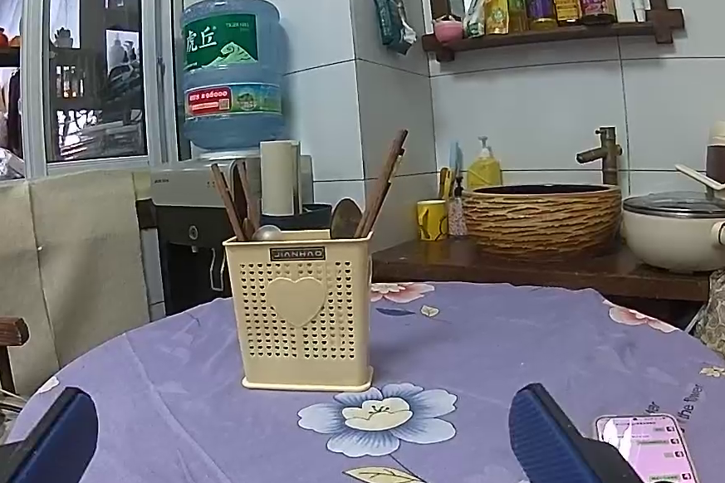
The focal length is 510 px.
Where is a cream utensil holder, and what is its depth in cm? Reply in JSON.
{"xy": [300, 286], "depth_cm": 48.3}
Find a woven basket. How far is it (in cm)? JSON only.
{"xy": [516, 219], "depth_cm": 96.4}
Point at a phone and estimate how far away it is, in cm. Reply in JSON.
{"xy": [650, 444], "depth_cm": 29.4}
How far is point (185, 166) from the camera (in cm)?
121.7
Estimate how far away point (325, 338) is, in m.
0.490
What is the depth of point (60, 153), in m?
1.197
